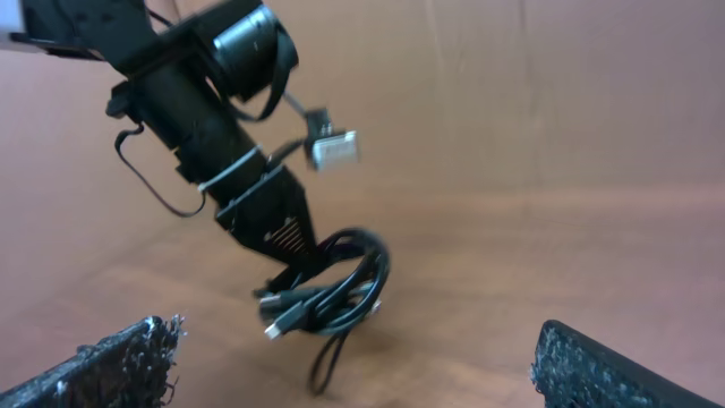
* **distance from the spot at pixel (18, 380) to the spot at pixel (299, 224) (m):** 0.54
* **the spot at pixel (299, 224) camera distance (m):** 0.31
* **sensor-to-spot at pixel (18, 380) distance (m):** 0.52
* **range the spot at pixel (209, 354) to the spot at pixel (520, 28) (m):** 0.60
